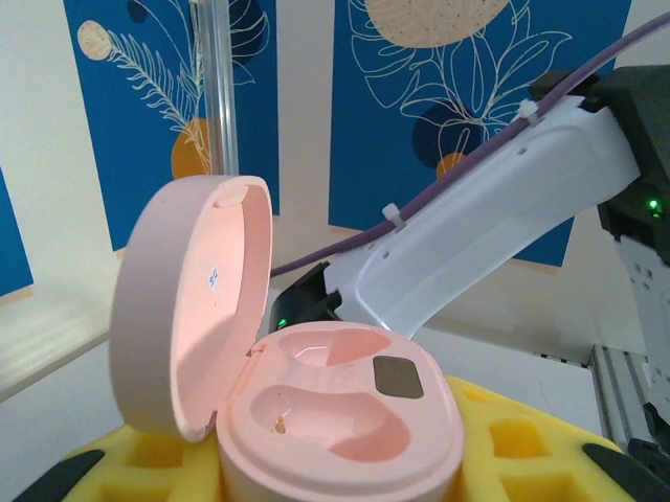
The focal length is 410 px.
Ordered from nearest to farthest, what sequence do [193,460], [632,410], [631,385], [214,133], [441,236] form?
[193,460], [441,236], [632,410], [631,385], [214,133]

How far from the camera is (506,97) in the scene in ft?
2.02

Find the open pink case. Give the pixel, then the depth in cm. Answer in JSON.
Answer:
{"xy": [335, 418], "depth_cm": 6.9}

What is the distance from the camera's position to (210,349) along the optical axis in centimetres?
8.3

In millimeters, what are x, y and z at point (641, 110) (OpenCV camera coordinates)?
(140, -64, 187)

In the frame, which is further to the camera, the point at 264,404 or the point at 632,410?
the point at 632,410

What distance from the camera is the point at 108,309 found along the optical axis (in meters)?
0.67

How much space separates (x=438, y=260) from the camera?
0.758ft

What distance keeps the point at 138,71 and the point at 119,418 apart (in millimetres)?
513

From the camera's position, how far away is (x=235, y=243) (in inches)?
3.53

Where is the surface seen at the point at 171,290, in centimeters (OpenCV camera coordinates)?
(-2.0, 0.5, 5.1)

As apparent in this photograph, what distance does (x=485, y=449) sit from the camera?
0.206 feet

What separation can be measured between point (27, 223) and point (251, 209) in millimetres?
591

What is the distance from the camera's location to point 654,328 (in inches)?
11.61

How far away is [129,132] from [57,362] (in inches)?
14.38

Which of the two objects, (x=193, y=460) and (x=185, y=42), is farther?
(x=185, y=42)

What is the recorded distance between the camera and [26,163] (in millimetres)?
521

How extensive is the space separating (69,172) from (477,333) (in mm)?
714
